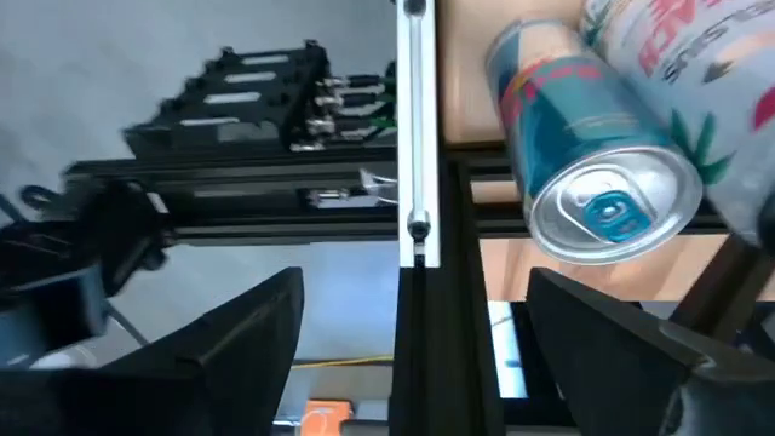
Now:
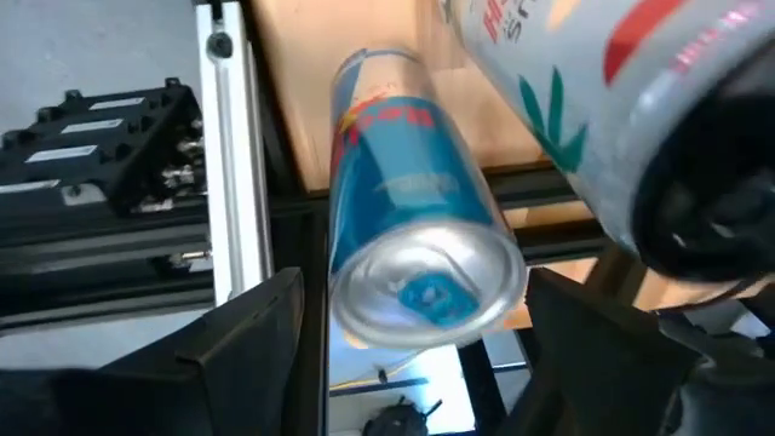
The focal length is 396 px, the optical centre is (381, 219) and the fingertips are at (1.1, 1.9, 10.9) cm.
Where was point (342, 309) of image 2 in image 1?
[534, 225]
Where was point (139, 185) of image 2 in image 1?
[292, 130]
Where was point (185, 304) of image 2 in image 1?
[316, 235]
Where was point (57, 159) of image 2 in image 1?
[231, 101]
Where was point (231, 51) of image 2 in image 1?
[425, 9]
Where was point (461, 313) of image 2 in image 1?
[635, 230]
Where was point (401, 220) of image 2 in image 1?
[594, 149]
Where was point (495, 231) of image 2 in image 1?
[678, 156]
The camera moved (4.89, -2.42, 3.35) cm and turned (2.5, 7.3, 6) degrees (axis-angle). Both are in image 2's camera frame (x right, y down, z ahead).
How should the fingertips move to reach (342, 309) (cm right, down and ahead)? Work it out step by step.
Same point in image 1: (534, 225)
Lens distortion: small
With the camera's turn undone = (534, 225) rotated by (-2.5, -7.3, -6) degrees = (479, 229)
Disparity in x = 479 - 342 = 137 px
Pixels from centre = 479 - 381 = 98 px
Depth = (focal length × move right - pixels from centre × move ahead) / disparity = (396 × 4.89 - 98 × 3.35) / 137 = (1936.44 - 328.3) / 137 = 1608.14 / 137 = 11.7 cm
Right of the camera = (x - centre x) × depth / focal length = (342 - 381) × 11.7 / 396 = -1.2 cm
Down from the camera = (y - centre y) × depth / focal length = (309 - 219) × 11.7 / 396 = 2.7 cm
Offset = (right, down, depth) - fingertips = (-1.2, 2.7, 11.7) - (1.1, 1.9, 10.9) = (-2.3, 0.8, 0.8) cm
Between the fingers? maybe
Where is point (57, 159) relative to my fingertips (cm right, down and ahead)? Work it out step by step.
Same point in image 1: (231, 101)
Lens distortion: small
With the camera's turn undone = (231, 101) rotated by (-2.5, -7.3, -6) degrees = (161, 133)
Disparity in x = 161 - 57 = 104 px
Pixels from centre = 161 - 381 = -220 px
Depth = (focal length × move right - pixels from centre × move ahead) / disparity = (396 × 4.89 - (-220) × 3.35) / 104 = (1936.44 - (-737)) / 104 = 2673.44 / 104 = 25.7 cm
Right of the camera ≈ -21.3 cm
Down from the camera ≈ -4.0 cm
Offset = (right, down, depth) - fingertips = (-21.3, -4.0, 25.7) - (1.1, 1.9, 10.9) = (-22.4, -5.9, 14.8) cm
Between the fingers? no
